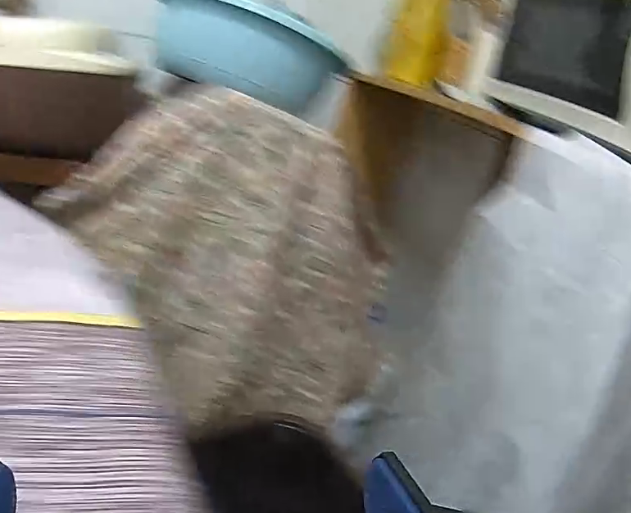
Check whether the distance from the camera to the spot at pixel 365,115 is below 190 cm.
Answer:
yes
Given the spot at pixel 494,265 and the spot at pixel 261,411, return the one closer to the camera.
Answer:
the spot at pixel 494,265
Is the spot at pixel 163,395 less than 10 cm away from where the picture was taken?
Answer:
no
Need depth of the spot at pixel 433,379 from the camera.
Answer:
roughly 58.6 cm
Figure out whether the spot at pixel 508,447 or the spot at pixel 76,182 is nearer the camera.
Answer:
the spot at pixel 508,447
